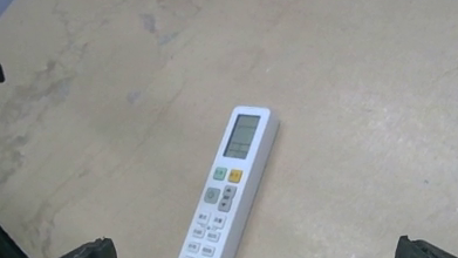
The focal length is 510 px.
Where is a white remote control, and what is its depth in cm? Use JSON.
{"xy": [217, 226], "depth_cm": 36.8}
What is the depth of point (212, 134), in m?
0.44
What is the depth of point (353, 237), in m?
0.34
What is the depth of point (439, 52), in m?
0.37
